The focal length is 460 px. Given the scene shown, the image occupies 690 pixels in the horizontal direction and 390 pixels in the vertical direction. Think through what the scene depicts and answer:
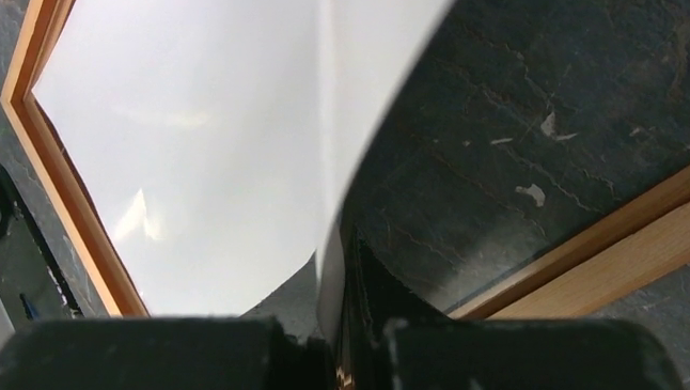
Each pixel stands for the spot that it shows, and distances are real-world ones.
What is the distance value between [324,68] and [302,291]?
0.14 metres

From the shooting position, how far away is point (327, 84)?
0.672 ft

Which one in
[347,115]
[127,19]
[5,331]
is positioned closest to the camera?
[347,115]

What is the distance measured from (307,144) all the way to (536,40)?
0.356 feet

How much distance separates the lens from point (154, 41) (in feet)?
0.87

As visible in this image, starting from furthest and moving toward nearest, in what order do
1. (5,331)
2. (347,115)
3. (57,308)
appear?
(5,331)
(57,308)
(347,115)

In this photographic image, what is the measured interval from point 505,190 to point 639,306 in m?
0.06

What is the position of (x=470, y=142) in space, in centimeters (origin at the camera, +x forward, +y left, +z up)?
(17.6, -4.8, 2.0)

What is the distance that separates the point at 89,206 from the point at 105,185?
0.03 meters

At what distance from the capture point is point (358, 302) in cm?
8.4

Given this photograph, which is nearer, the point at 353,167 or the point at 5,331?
the point at 353,167

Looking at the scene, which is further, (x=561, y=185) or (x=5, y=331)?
(x=5, y=331)

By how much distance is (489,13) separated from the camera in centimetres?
16.3

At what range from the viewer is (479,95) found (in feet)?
0.56

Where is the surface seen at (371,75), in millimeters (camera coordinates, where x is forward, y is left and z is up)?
(193, -11, 50)

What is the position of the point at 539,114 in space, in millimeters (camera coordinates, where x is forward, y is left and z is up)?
(160, -69, 28)

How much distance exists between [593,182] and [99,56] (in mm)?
298

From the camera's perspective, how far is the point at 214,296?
280 millimetres

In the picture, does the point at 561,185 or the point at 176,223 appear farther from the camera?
the point at 176,223

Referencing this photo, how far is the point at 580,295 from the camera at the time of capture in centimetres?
14.6

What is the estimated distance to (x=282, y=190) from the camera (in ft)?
0.76

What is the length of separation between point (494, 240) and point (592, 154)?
4.8 cm

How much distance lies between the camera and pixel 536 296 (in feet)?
0.51
